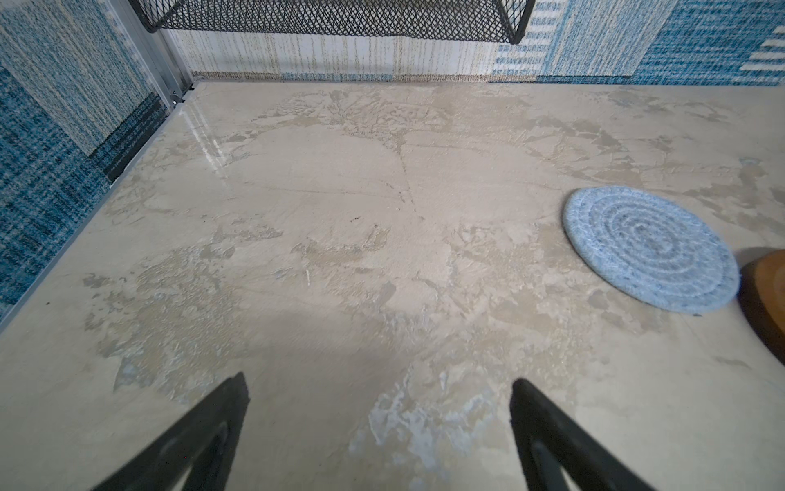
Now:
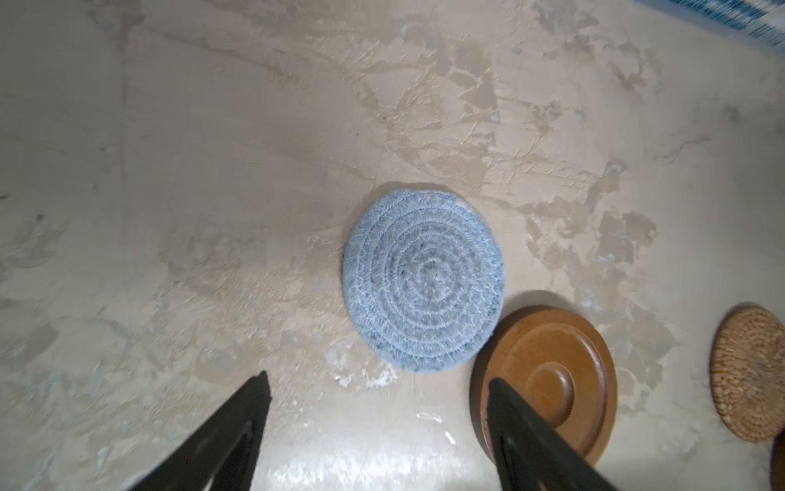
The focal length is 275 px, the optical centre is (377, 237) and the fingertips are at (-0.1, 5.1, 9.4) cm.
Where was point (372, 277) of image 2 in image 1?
[598, 238]
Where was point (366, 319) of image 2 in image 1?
[611, 266]
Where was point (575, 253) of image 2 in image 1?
[768, 217]
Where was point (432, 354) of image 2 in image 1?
[691, 294]
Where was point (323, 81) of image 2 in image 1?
[503, 149]
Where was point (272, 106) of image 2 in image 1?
[480, 163]
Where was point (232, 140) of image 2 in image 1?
[465, 180]
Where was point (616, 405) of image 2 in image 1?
out of view
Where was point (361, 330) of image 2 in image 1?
[611, 274]
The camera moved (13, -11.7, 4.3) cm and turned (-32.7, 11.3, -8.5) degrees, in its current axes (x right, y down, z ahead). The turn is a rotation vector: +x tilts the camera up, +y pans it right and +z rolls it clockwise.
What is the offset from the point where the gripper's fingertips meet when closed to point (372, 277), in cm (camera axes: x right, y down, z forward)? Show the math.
Same point in image 1: (598, 238)
Lens distortion: small
With the camera's turn undone = (598, 238) rotated by (32.7, -11.3, 8.5) degrees = (551, 106)
Shift in x = 551 - 372 = 179 px
Pixels from centre = 551 - 377 = 174 px
Depth = (focal length × move right - pixels from centre × move ahead) / shift = (275 × 13 - 174 × 4.3) / 179 = (3575 - 748.2) / 179 = 2826.8 / 179 = 15.8 cm
Right of the camera = (x - centre x) × depth / focal length = (372 - 377) × 15.8 / 275 = -0.3 cm
Down from the camera = (y - centre y) × depth / focal length = (277 - 237) × 15.8 / 275 = 2.3 cm
From the fingertips = (right, down, depth) - fingertips = (-0.3, 2.3, 15.8) - (-0.1, 5.1, 9.4) = (-0.2, -2.8, 6.4) cm
Is that point where the fingertips would close? no
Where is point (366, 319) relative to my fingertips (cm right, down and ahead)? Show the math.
Same point in image 1: (611, 266)
Lens distortion: small
With the camera's turn undone = (611, 266) rotated by (32.7, -11.3, 8.5) degrees = (547, 137)
Shift in y = 137 - 319 = -182 px
Pixels from centre = 137 - 237 = -100 px
Depth = (focal length × move down - pixels from centre × move ahead) / shift = (275 × (-11.7) - (-100) × 4.3) / (-182) = (-3217.5 - (-430)) / (-182) = -2787.5 / (-182) = 15.3 cm
Right of the camera ≈ -0.6 cm
Down from the camera ≈ 4.3 cm
From the fingertips = (right, down, depth) - fingertips = (-0.6, 4.3, 15.3) - (-0.1, 5.1, 9.4) = (-0.5, -0.8, 5.9) cm
Is that point where the fingertips would close? no
